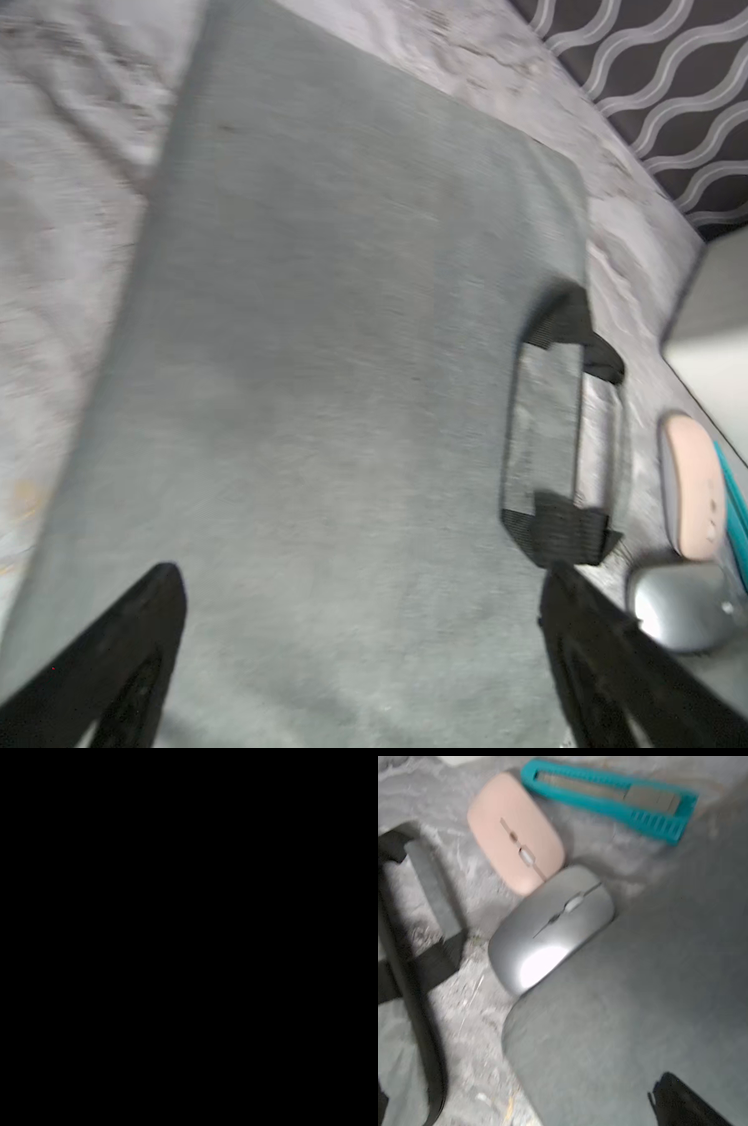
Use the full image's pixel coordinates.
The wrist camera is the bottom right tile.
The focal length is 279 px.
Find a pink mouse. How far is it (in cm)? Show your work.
Position in the image: (515, 831)
Opposite edges: (481, 790), (547, 880)
Span in the image = √((547 − 481)² + (880 − 790)²) = 112 px
True span ≈ 9.2 cm
Depth = focal length × true span / span in the image = 279 × 9.2 / 112 = 22.9 cm
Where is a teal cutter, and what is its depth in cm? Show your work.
Position in the image: (608, 798)
Opposite edges: (531, 760), (688, 821)
Span in the image = √((688 − 531)² + (821 − 760)²) = 168 px
True span ≈ 12.6 cm
Depth = focal length × true span / span in the image = 279 × 12.6 / 168 = 20.9 cm
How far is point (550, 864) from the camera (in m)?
0.21
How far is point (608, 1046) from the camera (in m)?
0.17
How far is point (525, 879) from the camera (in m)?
0.21
